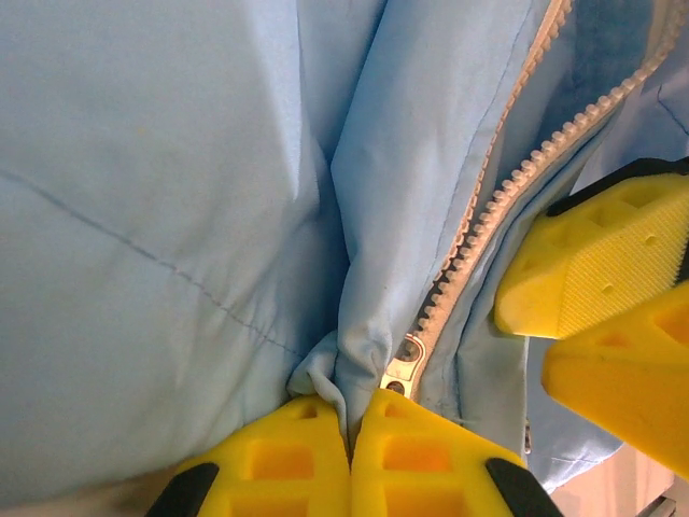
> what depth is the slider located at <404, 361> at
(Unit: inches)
4.3 in
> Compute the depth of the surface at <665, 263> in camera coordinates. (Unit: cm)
12.0 cm
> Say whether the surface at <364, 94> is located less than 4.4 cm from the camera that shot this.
nope
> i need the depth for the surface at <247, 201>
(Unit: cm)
7.5 cm
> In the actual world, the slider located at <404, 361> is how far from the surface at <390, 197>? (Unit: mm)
45 mm
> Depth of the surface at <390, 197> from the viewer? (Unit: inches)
3.4 in
